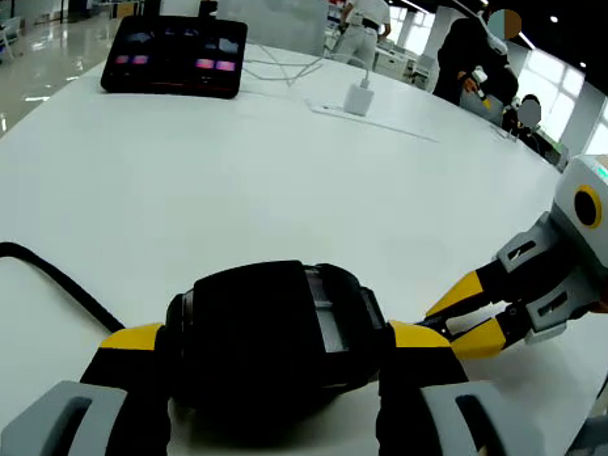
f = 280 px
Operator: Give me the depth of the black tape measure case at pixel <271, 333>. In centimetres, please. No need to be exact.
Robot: 8 centimetres
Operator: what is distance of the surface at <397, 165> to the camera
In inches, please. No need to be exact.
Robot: 15 inches
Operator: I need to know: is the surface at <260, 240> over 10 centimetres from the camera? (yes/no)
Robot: Yes
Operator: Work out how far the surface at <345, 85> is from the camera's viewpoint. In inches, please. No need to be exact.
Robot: 26 inches
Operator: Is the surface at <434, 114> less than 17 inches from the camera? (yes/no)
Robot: No
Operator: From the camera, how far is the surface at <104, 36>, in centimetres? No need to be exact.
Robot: 269 centimetres
